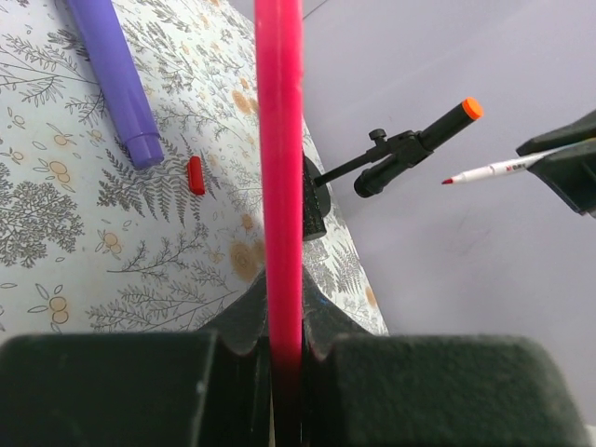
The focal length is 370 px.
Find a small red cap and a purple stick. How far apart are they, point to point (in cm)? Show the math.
Small red cap: at (196, 171), depth ≈ 36.6 cm
Purple stick: at (96, 18), depth ≈ 29.4 cm
Gap in the image plane ≈ 13.2 cm
Depth gap = 36.6 - 29.4 = 7.2 cm
Total distance = sqrt(gap in the image plane^2 + depth gap^2) = sqrt(13.2^2 + 7.2^2) = 15.0 cm
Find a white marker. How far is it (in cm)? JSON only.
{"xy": [501, 168], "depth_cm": 24.6}
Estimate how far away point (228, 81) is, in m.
0.528
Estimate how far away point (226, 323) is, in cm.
8.5
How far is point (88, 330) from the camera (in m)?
0.225
